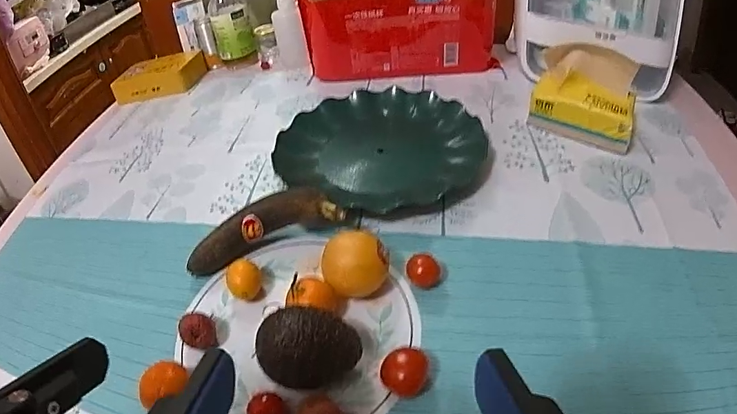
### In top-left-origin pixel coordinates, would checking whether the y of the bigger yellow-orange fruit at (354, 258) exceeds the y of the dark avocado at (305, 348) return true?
No.

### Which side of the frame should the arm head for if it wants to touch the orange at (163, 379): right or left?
Left.

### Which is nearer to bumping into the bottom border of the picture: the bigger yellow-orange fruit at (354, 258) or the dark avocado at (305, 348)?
The dark avocado.

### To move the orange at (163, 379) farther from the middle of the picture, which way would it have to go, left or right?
Left.

